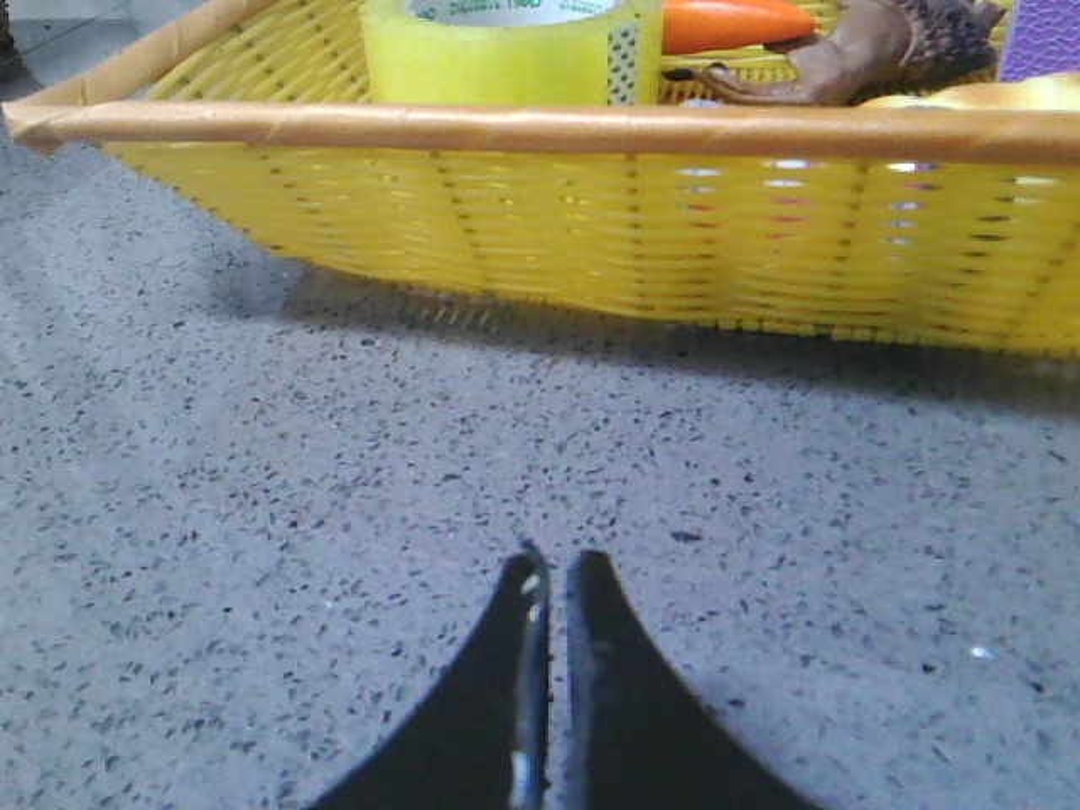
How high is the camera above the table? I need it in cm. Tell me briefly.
It's 13.5 cm up.

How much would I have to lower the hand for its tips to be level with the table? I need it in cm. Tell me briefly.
The drop is 3.7 cm.

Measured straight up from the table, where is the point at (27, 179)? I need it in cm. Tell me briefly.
Its height is 0.0 cm.

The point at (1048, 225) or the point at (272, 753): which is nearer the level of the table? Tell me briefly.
The point at (272, 753) is lower.

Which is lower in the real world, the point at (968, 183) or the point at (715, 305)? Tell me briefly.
The point at (715, 305) is lower.

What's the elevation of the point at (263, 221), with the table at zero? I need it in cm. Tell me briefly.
Its height is 3.1 cm.

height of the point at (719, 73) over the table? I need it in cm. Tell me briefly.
Its height is 2.0 cm.

